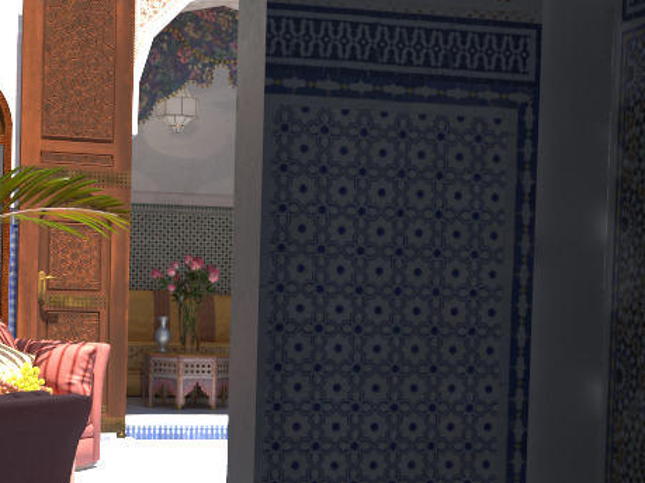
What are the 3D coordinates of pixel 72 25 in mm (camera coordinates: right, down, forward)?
(-1264, -1087, 6221)

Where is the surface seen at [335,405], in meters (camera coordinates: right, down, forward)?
(0.02, 0.24, 1.81)

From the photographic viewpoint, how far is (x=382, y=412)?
1.83 metres

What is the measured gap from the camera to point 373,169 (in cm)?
184

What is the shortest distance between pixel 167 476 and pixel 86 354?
2.09 feet

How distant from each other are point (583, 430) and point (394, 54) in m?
0.65

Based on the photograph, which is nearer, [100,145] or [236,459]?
[236,459]

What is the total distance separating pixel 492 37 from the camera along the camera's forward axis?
1910mm

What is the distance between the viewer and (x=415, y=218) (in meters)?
1.86

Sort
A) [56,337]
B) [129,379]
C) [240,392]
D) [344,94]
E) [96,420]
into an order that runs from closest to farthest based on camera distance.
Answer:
[240,392]
[344,94]
[96,420]
[56,337]
[129,379]

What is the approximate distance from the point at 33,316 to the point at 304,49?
4.54m

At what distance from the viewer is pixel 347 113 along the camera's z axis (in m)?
1.83

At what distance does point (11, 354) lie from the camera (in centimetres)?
522

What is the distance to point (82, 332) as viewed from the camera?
6191 mm

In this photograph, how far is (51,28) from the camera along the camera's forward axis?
20.3ft

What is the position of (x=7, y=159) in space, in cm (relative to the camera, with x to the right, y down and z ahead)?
(-160, -42, 617)

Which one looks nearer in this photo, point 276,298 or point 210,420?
point 276,298

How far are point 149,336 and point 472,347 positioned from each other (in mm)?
6693

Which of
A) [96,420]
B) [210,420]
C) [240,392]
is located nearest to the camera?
[240,392]

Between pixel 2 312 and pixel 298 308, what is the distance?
463 centimetres

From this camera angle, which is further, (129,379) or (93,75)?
(129,379)

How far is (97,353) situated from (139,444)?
91 centimetres

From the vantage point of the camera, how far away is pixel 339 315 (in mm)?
1819
